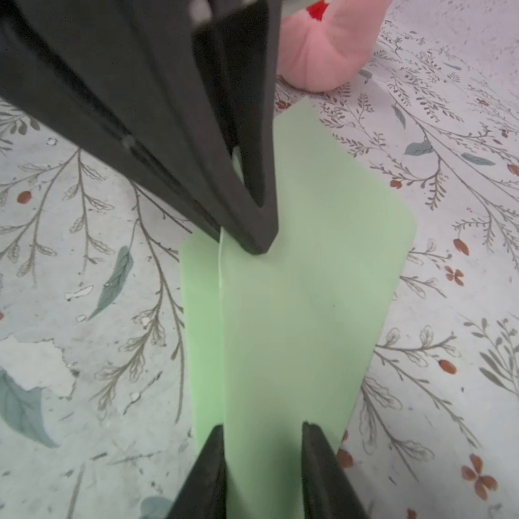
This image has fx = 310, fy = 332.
Question: If the pink plush toy slid a bit leftward in the camera's view, would the room between it and the gripper become smaller or larger?
a. smaller
b. larger
Answer: a

Question: Taking rightward in the camera view as positive, is the sideways position of the pink plush toy minus that of the gripper negative or positive?
a. positive
b. negative
Answer: a

